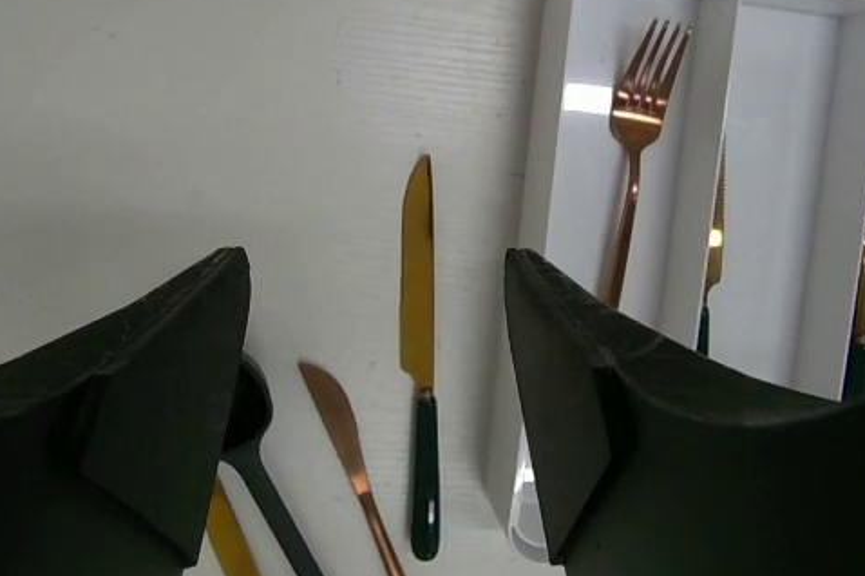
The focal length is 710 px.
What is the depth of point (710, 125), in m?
0.330
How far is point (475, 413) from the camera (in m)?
0.350
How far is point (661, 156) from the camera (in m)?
0.350
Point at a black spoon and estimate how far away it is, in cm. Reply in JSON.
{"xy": [252, 412], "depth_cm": 31.4}
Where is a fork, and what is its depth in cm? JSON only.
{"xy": [641, 93], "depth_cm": 34.3}
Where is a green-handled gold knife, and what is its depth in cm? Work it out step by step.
Location: (417, 307)
Endpoints: (414, 171), (423, 560)
Span in pixels = sqrt((423 - 414)^2 + (560 - 171)^2) = 389 px
Physical span: about 19.0 cm
Depth = focal length * physical span / span in pixels = 710 * 19.0 / 389 = 34.7 cm
